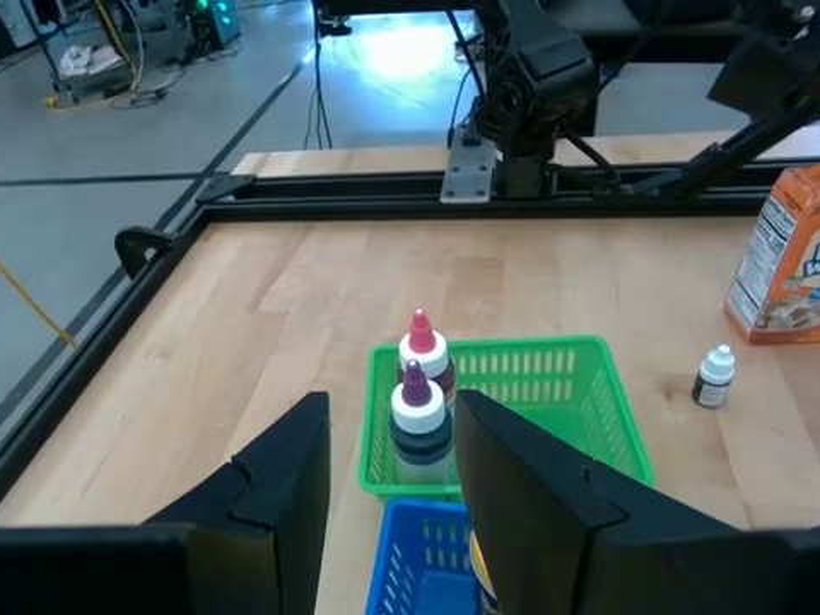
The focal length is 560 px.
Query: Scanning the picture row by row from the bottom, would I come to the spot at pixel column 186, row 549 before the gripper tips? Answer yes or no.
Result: yes
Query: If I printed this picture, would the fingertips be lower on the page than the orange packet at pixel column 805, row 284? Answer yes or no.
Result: yes
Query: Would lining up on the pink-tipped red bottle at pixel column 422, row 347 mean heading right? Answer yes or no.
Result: yes
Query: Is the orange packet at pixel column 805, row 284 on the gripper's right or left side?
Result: right
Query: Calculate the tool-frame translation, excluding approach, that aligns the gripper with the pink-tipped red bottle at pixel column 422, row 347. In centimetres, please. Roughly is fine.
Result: right: 4 cm, down: 6 cm
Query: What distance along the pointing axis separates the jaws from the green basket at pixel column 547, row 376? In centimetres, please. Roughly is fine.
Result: approx. 24 cm
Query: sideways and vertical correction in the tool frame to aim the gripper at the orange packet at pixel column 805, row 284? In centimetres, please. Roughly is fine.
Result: right: 29 cm, down: 5 cm
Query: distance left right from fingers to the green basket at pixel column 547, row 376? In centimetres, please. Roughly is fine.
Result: right: 13 cm
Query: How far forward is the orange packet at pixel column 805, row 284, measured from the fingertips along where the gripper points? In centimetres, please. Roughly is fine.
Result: approx. 24 cm
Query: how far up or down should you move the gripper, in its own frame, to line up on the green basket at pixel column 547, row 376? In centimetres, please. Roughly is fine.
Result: down: 11 cm
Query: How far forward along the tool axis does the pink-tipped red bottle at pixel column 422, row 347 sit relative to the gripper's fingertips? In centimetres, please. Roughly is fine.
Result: approx. 18 cm
